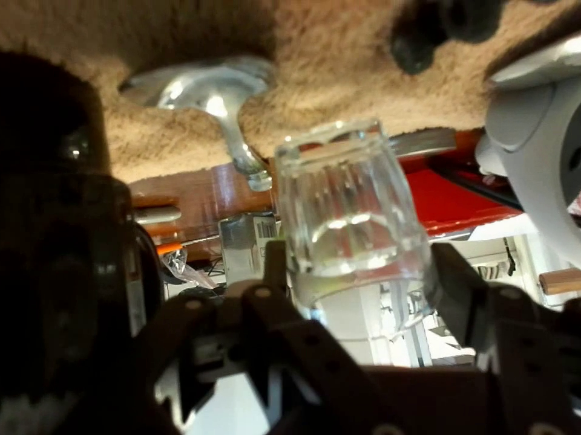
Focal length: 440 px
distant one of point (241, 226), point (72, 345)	Point (241, 226)
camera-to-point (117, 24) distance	10 cm
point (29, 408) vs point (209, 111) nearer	Point (29, 408)
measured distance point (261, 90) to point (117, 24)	4 cm
